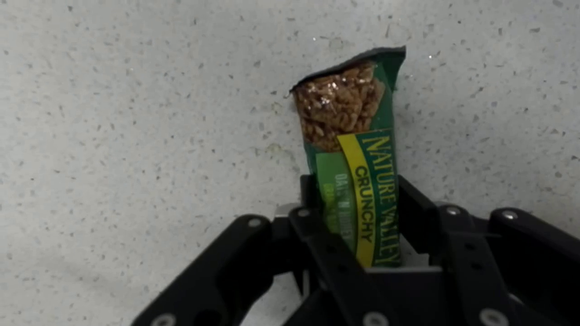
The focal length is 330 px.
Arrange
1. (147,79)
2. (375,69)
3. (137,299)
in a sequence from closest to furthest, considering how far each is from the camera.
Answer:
(375,69), (147,79), (137,299)

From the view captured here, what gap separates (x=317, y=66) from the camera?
0.533 feet

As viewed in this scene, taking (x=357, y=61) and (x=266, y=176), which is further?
(x=266, y=176)

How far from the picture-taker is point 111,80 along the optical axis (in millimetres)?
174

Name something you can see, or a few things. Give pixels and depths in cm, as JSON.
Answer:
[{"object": "green packet", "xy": [351, 149], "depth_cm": 14.4}]

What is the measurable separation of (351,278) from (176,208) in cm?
13.0

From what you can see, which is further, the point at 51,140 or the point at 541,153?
the point at 51,140

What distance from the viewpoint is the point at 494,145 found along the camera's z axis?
161 mm

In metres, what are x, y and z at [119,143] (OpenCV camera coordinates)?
(-0.095, -0.009, 0.181)

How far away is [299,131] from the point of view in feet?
0.558

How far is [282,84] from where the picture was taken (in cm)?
16.6

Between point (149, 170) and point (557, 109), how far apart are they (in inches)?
8.15

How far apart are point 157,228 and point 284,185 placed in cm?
7.8

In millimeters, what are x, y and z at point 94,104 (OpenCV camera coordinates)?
(-106, -29, 177)

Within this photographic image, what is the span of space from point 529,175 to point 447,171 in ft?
0.127

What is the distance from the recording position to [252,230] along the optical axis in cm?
11.3

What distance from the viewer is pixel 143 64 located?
0.560ft

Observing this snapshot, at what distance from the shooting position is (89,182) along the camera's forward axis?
0.187 m
